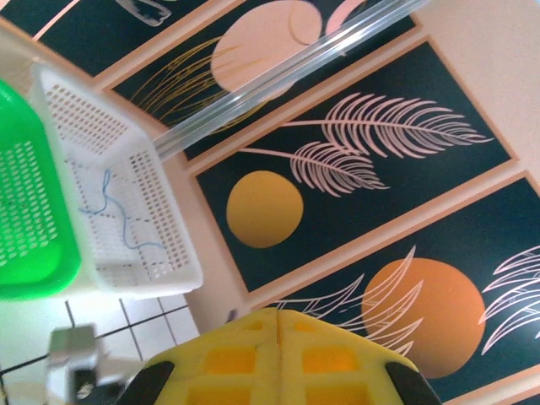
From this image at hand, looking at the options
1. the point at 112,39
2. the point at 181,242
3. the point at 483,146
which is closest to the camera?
the point at 112,39

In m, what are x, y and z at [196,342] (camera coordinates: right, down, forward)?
(-0.016, 0.030, 0.072)

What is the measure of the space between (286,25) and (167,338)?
63.4 centimetres

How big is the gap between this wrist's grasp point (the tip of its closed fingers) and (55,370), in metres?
0.139

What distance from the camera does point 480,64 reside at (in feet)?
2.255

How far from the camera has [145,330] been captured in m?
0.544

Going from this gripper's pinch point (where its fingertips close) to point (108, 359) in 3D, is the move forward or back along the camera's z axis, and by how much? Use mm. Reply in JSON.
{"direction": "forward", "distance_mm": 86}

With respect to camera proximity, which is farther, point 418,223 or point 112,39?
point 418,223

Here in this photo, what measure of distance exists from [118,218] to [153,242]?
80 millimetres

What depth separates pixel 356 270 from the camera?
700mm

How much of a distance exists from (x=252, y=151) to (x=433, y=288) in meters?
0.487

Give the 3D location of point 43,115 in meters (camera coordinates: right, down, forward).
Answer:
(-0.280, -0.111, 0.411)

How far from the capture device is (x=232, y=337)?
0.074 metres

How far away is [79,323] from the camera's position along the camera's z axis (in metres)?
0.435

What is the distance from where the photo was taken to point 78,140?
0.586 meters

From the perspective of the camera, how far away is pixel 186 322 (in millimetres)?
664

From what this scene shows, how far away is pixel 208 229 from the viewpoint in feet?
2.595

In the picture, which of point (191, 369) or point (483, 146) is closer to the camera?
point (191, 369)

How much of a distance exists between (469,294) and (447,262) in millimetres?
71

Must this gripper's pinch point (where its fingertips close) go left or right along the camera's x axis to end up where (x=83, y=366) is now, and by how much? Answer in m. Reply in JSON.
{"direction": "left", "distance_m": 0.097}

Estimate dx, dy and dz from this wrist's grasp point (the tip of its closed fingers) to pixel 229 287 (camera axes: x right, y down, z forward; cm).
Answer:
(-8.9, 15.4, 66.6)

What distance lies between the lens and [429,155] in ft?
2.269

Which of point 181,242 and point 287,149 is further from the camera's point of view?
point 287,149

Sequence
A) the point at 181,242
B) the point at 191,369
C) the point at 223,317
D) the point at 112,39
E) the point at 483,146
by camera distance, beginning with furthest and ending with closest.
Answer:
the point at 223,317, the point at 483,146, the point at 181,242, the point at 112,39, the point at 191,369

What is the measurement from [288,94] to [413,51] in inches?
11.31

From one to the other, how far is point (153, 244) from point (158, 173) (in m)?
0.137

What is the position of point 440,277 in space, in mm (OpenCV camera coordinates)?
(342, 144, 658)
